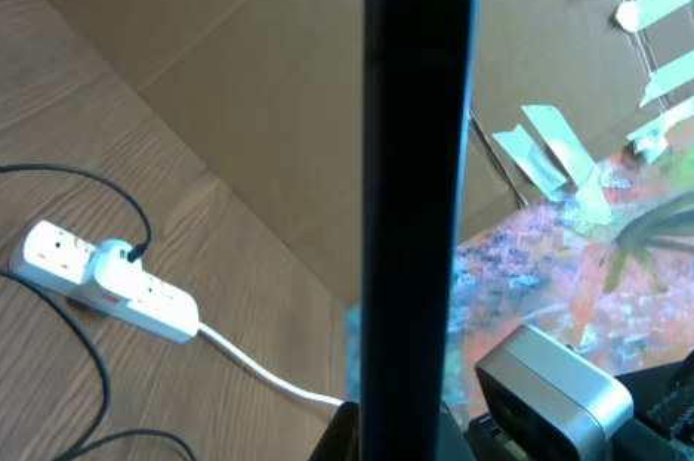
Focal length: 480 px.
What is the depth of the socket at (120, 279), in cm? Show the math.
True span ≈ 20.3 cm
Edge pixels: (24, 239), (198, 312)
Span in pixels = √((198 - 24)² + (312 - 239)²) = 189 px
Depth = focal length · true span / span in pixels = 480 · 20.3 / 189 = 51.6 cm
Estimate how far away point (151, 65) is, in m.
0.794
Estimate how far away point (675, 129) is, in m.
0.931
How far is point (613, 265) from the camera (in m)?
1.110
